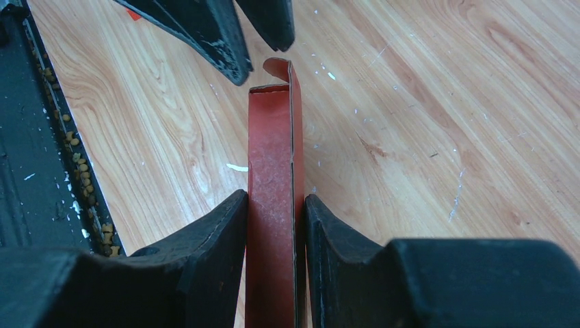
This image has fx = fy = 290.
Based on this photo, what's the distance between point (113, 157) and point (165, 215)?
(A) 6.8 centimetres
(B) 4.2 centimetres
(A)
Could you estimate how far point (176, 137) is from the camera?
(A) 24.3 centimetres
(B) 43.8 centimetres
(A)
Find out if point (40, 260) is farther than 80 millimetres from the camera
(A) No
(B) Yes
(A)
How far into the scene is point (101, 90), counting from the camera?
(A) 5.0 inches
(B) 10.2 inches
(B)
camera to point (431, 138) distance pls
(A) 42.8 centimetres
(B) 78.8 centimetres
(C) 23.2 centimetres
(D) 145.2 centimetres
(C)
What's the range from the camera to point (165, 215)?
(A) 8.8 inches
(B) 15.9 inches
(A)
